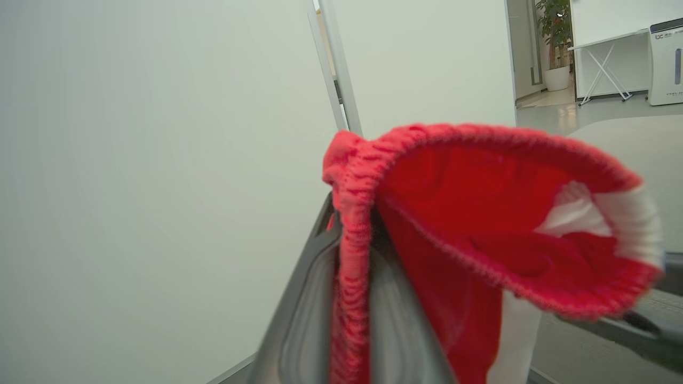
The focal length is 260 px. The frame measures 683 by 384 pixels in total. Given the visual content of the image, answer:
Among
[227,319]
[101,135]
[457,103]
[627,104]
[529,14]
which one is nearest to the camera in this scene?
[101,135]

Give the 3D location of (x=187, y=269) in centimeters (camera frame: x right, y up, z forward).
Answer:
(-36.1, -19.7, 60.4)

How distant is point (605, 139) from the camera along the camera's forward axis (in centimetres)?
78.8

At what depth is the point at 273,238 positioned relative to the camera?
0.708 m

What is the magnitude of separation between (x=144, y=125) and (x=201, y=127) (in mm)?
109

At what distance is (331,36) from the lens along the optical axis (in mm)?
731

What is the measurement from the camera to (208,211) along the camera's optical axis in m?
0.617

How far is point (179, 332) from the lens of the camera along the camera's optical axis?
0.607m

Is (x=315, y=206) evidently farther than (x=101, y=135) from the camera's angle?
Yes

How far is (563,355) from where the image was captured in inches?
15.68

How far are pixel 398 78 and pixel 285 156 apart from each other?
47.0 centimetres

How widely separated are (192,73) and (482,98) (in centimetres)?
108.9

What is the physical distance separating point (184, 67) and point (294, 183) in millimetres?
368

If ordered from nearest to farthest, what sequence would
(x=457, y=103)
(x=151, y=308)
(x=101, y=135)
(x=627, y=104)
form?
(x=101, y=135) < (x=151, y=308) < (x=457, y=103) < (x=627, y=104)

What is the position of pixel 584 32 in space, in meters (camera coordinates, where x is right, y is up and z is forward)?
(2.866, 1.814, 2.932)

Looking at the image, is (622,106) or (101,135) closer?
(101,135)

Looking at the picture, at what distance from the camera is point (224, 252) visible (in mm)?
644

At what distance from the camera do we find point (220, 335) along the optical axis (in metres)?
0.659

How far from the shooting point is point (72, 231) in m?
0.489

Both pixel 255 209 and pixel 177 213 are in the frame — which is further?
pixel 255 209

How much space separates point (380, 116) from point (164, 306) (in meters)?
0.779

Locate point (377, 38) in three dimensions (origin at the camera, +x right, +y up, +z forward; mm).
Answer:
(112, 457, 811)

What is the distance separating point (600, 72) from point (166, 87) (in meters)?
4.428
